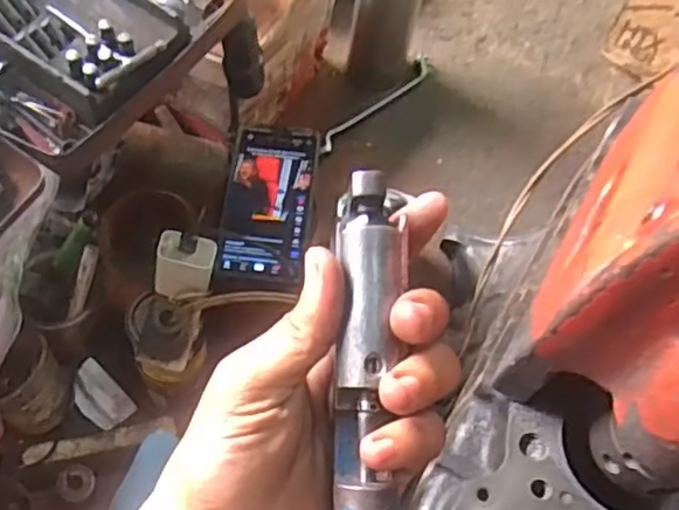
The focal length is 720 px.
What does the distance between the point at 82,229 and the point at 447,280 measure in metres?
0.424

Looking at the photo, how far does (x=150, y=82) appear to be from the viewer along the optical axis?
49.4cm

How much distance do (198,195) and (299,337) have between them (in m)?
0.591

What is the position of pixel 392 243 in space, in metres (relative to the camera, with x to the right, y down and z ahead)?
(0.017, -0.003, 0.261)

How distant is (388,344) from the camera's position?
0.250m

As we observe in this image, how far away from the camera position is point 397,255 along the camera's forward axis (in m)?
0.260

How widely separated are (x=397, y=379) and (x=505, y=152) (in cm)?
79.7

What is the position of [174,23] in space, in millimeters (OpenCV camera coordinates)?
(-115, -154, 504)

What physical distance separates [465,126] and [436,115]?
0.041 m

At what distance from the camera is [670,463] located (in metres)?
0.380

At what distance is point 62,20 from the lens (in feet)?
1.621

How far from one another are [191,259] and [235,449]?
1.173 feet

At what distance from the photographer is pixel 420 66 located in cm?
102.7

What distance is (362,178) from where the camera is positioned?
0.267 meters

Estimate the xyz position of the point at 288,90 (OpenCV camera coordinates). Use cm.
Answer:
(-7.0, -20.0, 93.7)

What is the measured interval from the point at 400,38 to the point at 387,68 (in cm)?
4.7

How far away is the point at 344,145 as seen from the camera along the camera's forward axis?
3.084 ft

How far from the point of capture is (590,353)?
401 millimetres
